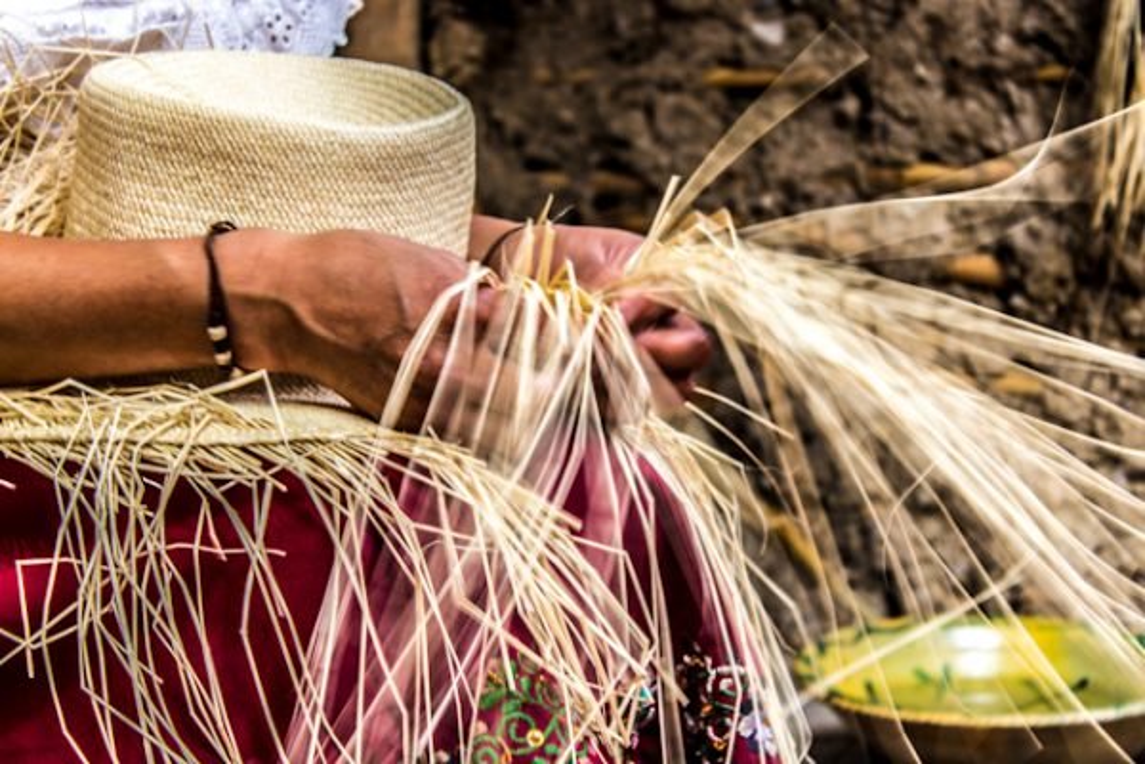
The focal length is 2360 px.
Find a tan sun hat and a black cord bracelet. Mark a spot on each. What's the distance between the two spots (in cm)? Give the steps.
Tan sun hat: at (268, 157), depth ≈ 95.6 cm
Black cord bracelet: at (218, 306), depth ≈ 92.3 cm
Difference across the image ≈ 6.3 cm
Depth difference = 95.6 - 92.3 = 3.3 cm
Distance = √(difference across the image² + depth difference²) = √(6.3² + 3.3²) = 7.1 cm
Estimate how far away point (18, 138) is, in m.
1.079
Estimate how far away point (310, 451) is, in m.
0.913
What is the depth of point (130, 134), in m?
0.960
